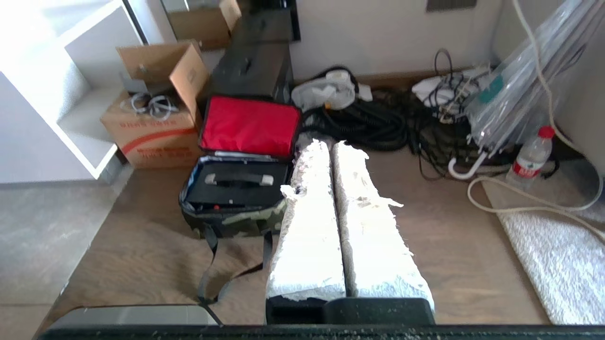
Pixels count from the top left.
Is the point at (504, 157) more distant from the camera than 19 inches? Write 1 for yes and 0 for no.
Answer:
1
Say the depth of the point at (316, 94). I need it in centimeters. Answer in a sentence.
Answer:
Seen from the camera, the point at (316, 94) lies at a depth of 112.4 centimeters.
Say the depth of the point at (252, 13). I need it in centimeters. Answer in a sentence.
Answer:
From the viewpoint of this photo, the point at (252, 13) is 118.9 centimeters away.
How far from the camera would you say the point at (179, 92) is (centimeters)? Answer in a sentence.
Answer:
The point at (179, 92) sits 91.1 centimeters from the camera.
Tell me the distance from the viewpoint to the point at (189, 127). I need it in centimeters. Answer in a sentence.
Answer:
From the viewpoint of this photo, the point at (189, 127) is 98.3 centimeters away.
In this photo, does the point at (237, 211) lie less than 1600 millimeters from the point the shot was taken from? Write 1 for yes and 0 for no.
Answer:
1
